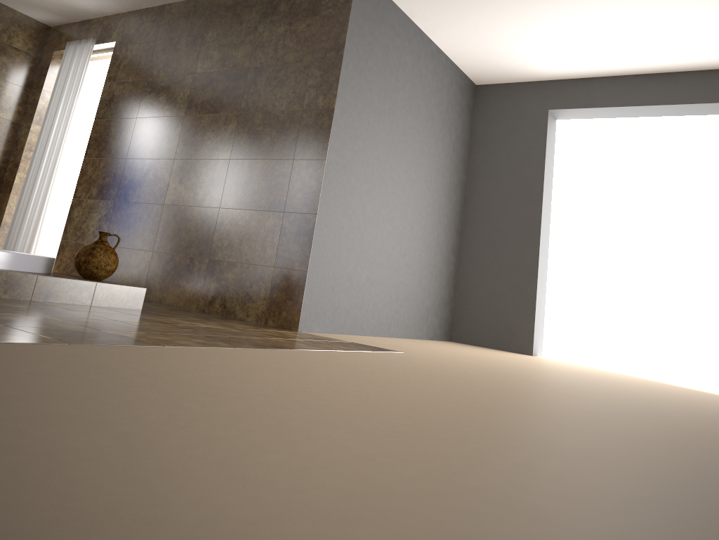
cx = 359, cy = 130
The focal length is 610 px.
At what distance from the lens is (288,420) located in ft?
3.69

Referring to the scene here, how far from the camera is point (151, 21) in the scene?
545 cm

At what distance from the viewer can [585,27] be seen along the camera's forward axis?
471 cm

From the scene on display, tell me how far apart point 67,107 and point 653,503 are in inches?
227

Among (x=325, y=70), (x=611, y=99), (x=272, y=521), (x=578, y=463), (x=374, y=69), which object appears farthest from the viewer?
(x=611, y=99)

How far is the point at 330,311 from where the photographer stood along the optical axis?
3.94m

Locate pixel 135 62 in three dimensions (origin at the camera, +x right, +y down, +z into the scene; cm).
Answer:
(-198, -60, 538)

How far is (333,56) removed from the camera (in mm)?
4181

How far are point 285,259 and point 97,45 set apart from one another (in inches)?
128

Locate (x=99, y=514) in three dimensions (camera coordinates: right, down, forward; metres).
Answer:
(-0.25, 0.36, 0.58)

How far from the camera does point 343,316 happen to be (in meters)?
4.07

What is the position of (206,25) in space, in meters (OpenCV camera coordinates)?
(-1.27, -0.86, 5.02)

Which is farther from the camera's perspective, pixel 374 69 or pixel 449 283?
pixel 449 283

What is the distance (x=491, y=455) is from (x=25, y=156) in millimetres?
5968

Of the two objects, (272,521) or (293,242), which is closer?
(272,521)

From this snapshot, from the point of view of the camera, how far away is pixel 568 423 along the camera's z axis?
1.61 metres

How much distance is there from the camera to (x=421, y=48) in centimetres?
515

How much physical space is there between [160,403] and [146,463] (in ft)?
1.22

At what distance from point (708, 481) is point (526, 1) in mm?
3717

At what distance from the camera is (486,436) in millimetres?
1258

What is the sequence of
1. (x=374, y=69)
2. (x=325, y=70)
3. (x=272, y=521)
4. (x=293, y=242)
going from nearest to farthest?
(x=272, y=521)
(x=293, y=242)
(x=325, y=70)
(x=374, y=69)

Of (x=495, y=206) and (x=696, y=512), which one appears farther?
(x=495, y=206)

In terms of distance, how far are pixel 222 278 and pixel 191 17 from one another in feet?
7.50
